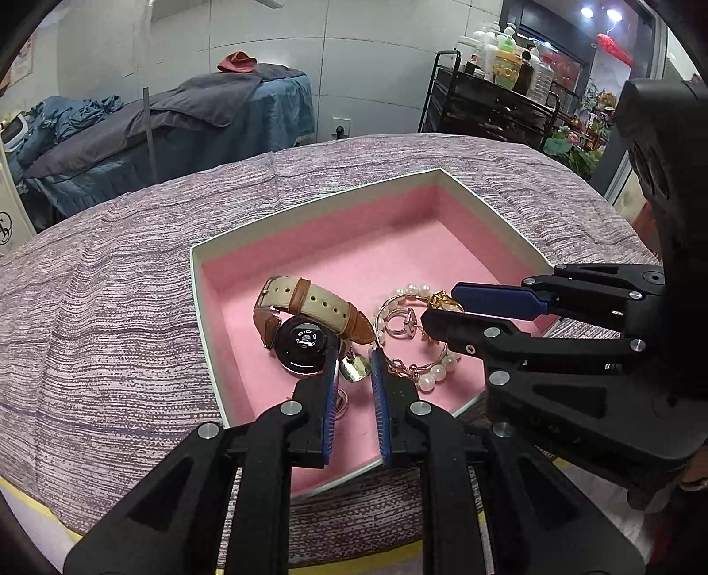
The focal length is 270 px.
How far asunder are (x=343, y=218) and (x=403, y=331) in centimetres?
8.9

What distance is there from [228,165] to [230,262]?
221mm

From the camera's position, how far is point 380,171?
28.2 cm

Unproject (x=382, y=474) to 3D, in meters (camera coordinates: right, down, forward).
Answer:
(0.015, 0.098, 0.115)

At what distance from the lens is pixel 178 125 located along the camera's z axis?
49.2cm

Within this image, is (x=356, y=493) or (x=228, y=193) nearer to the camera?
(x=356, y=493)

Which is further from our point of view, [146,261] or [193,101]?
[193,101]

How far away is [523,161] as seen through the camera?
338mm

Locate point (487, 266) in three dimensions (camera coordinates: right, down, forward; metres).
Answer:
(0.105, -0.015, 0.196)

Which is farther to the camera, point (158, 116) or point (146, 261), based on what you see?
point (158, 116)

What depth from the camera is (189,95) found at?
48.7cm

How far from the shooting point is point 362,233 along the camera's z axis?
0.685 ft

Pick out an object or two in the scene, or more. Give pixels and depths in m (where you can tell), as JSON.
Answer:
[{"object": "small gold pendant", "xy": [355, 367], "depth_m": 0.125}, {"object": "watch", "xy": [305, 323]}]

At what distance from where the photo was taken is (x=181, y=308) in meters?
0.17

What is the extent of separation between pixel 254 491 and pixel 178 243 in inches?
9.05

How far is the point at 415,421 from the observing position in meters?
0.07

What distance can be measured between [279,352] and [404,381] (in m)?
0.08

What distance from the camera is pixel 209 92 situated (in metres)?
0.50
